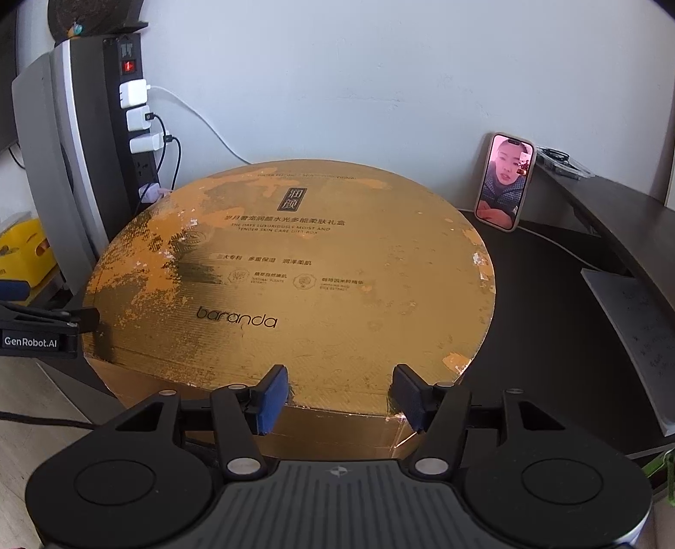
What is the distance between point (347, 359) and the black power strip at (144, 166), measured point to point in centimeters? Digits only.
57.0

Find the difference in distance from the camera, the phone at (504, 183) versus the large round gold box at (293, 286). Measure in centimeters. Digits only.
24.8

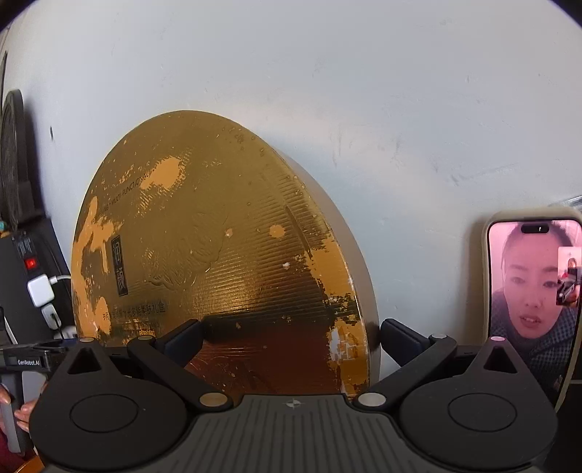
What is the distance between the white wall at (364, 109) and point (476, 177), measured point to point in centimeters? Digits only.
9.4

